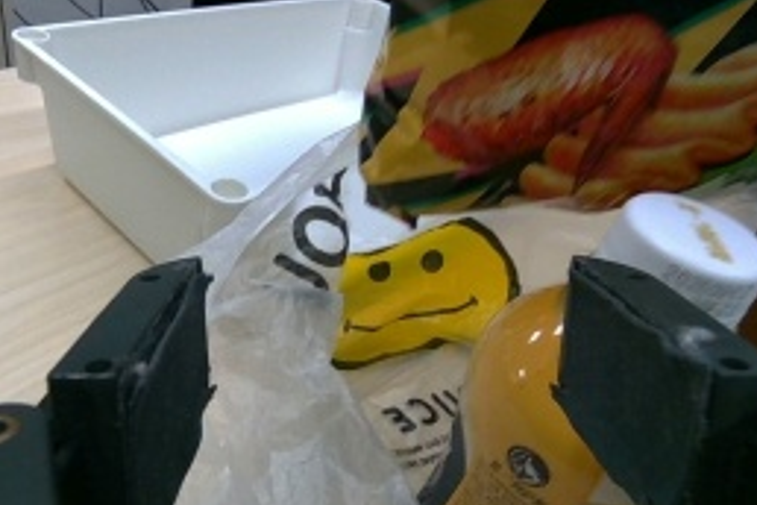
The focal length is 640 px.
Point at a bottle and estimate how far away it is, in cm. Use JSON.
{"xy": [532, 477], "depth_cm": 14.3}
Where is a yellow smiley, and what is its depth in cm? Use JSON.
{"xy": [429, 286], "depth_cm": 31.7}
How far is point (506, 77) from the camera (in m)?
0.171
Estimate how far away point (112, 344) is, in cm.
7.4
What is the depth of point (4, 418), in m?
0.066
